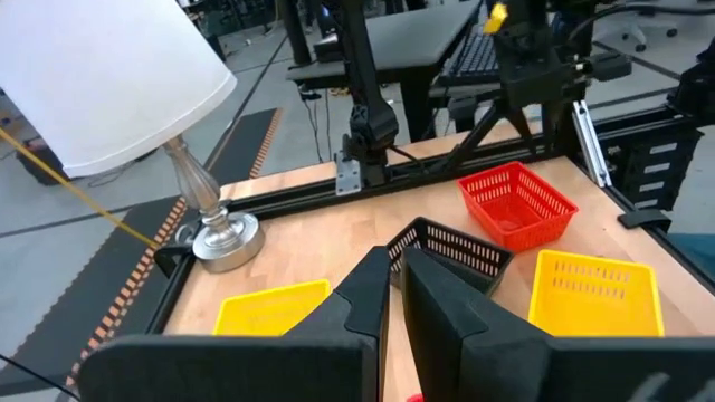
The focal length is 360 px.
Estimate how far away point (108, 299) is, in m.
1.981
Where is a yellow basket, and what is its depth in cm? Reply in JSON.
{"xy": [594, 294], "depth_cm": 42.2}
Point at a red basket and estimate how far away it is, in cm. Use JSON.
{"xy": [522, 211], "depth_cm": 58.4}
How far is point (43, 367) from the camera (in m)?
1.700
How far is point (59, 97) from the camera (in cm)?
40.2
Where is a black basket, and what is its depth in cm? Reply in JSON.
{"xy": [475, 258], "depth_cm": 49.6}
